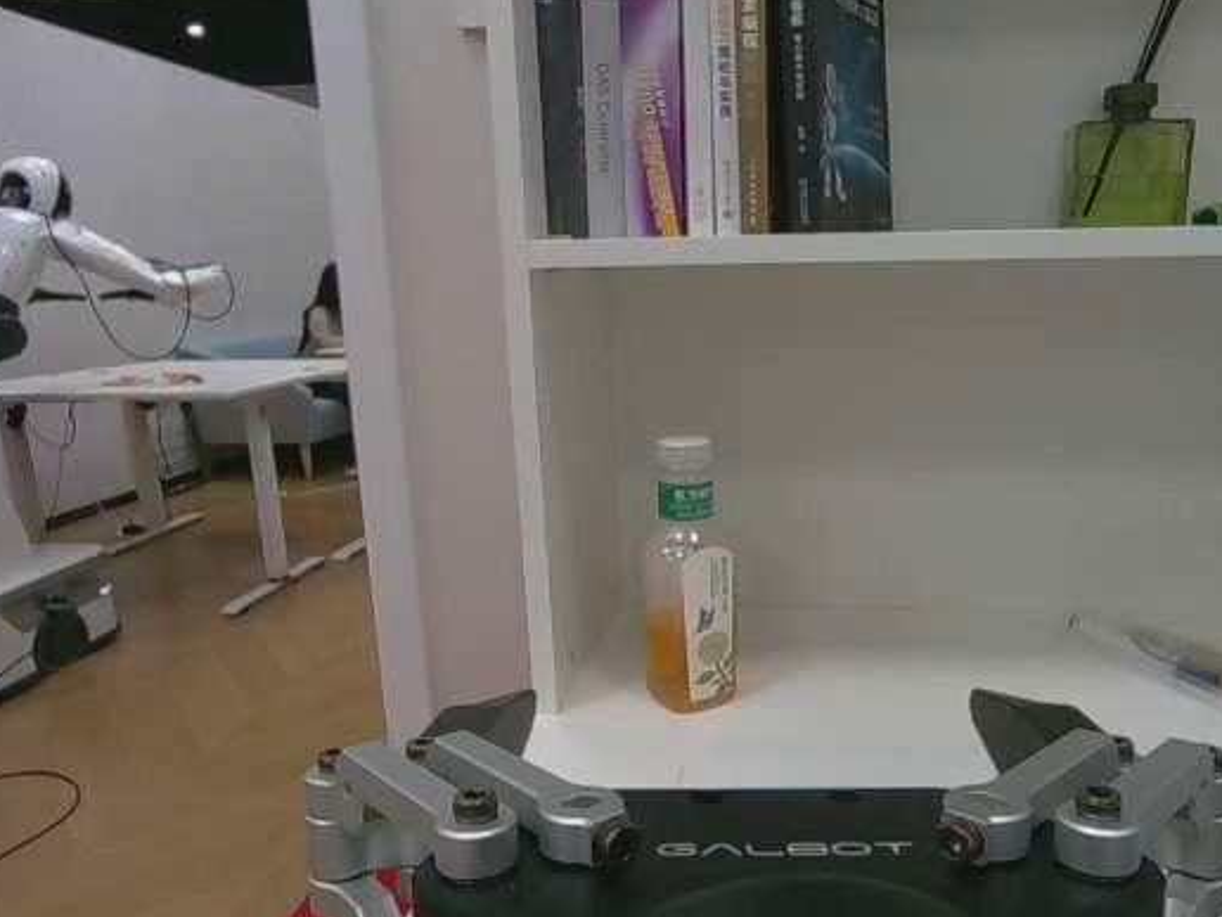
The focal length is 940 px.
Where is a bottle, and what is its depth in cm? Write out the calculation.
Location: (690, 574)
Opposite edges: (685, 436), (693, 711)
Apparent span = sqrt((693 - 685)**2 + (711 - 436)**2) = 275 px
Physical span ~ 20.7 cm
Distance = focal length * physical span / apparent span = 940 * 20.7 / 275 = 70.8 cm
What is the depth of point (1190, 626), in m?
0.844
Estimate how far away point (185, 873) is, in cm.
174.5
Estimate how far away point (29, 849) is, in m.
1.836
